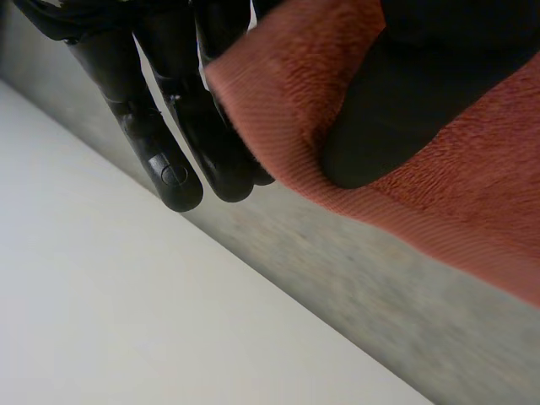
From the lens, point (x=29, y=63) is about 1.008 meters away.
The camera sees point (x=31, y=172) at a depth of 0.718 meters.
Of point (x=104, y=256) and point (x=76, y=326), the one sitting further away is point (x=104, y=256).
